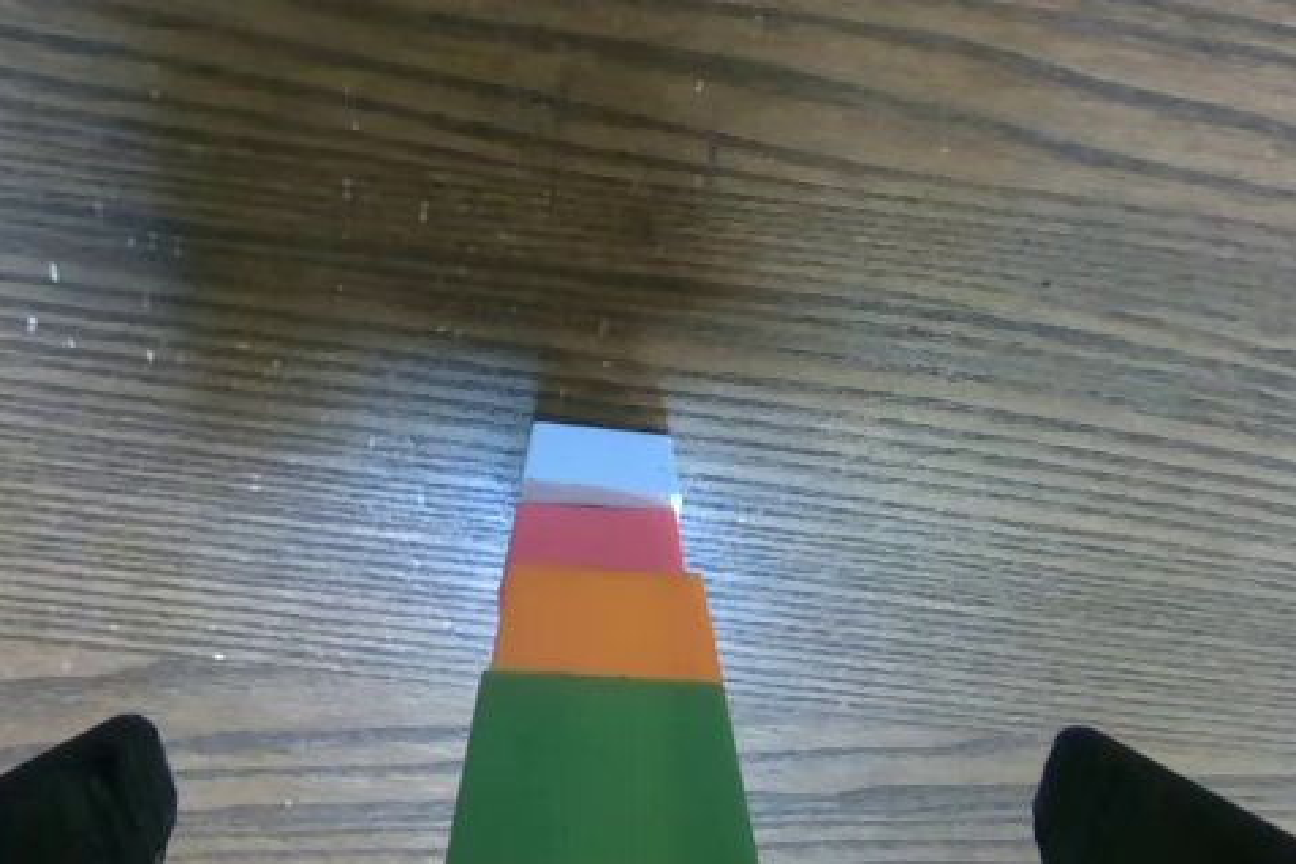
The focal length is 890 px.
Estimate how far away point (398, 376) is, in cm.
16.2
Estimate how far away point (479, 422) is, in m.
0.166
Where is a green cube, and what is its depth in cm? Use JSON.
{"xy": [599, 857], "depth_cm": 7.6}
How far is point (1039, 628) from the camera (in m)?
0.184
